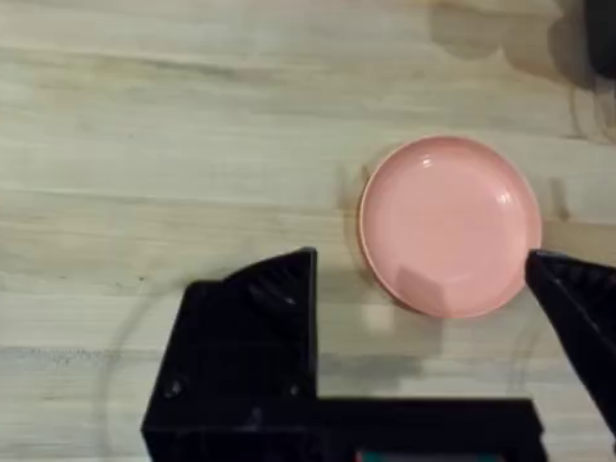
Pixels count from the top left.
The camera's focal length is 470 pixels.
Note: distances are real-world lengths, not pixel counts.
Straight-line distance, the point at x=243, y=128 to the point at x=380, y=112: 13.9 cm.
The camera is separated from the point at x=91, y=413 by 40.5 cm.
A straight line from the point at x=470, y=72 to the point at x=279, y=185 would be 23.7 cm long.
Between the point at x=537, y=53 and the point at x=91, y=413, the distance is 56.5 cm.
